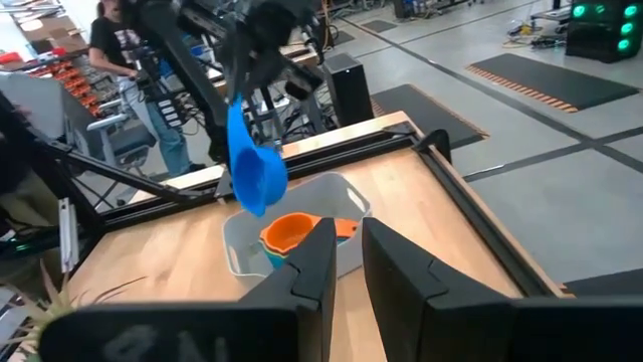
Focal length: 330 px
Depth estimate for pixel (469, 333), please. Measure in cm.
About 4 centimeters.
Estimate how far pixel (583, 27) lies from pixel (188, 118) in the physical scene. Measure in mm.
About 3232 millimeters.
